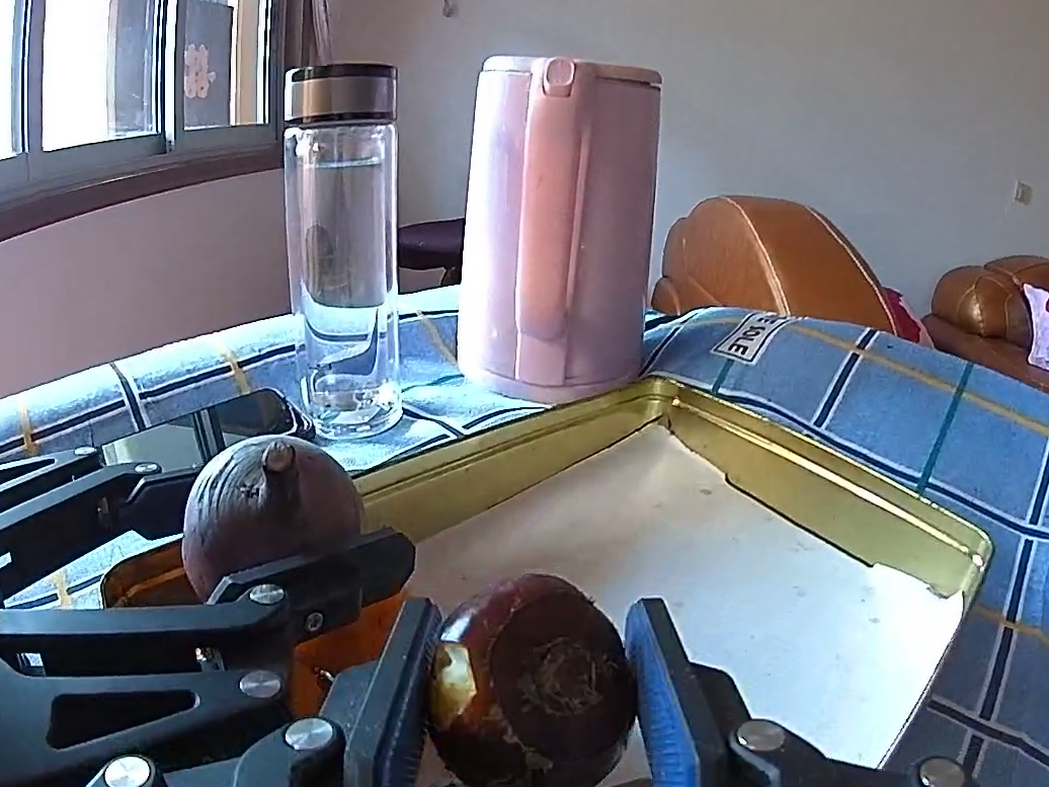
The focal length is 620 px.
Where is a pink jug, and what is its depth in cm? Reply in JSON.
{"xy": [563, 144], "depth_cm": 28.6}
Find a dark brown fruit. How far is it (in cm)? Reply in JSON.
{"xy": [530, 706], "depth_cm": 9.3}
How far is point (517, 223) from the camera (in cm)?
36.0
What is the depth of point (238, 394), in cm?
38.0
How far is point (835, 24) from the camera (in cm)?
176.7
